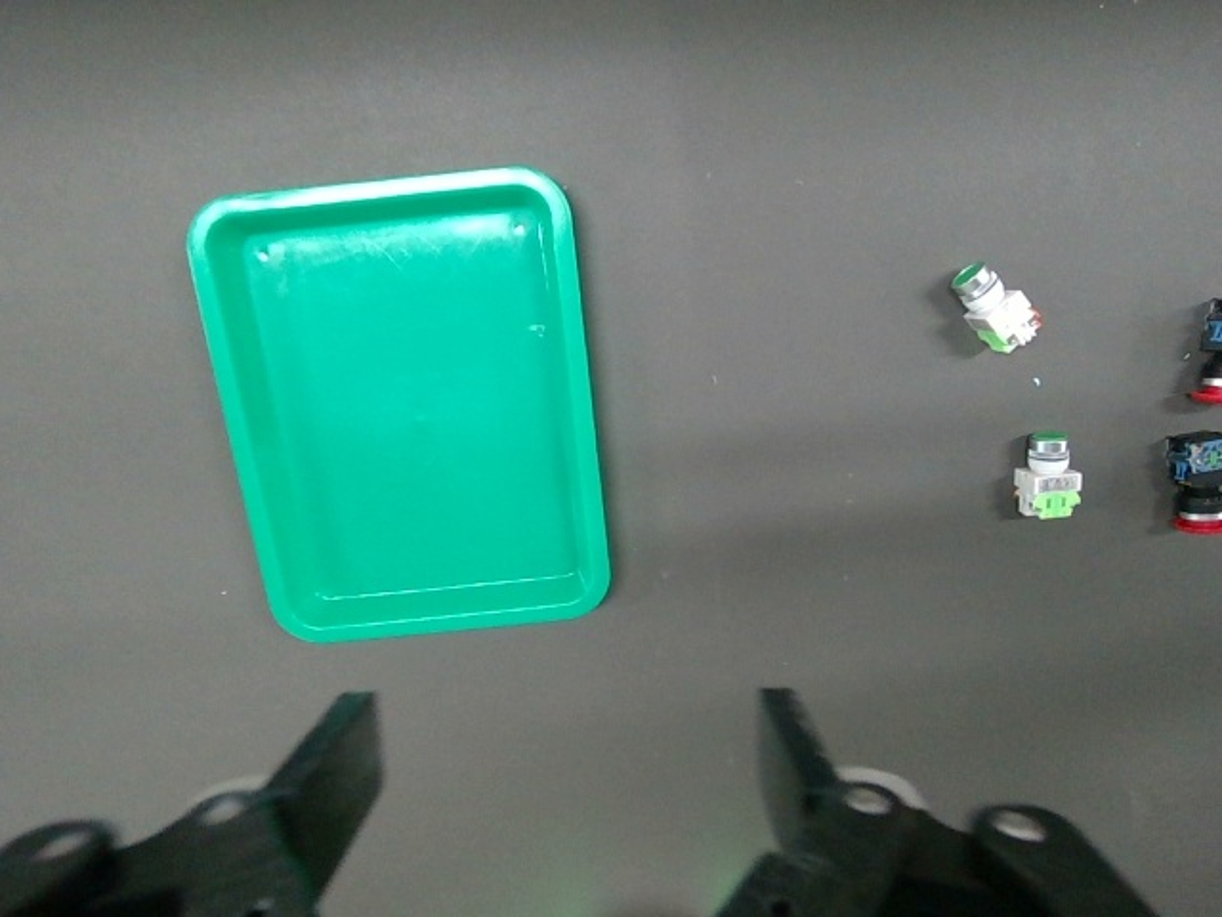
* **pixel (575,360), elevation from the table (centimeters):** 3.1
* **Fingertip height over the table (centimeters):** 41.3
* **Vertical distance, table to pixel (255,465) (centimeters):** 2.8
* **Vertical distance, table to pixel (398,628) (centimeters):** 2.5
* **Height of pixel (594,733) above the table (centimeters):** 0.0
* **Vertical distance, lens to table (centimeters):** 55.7
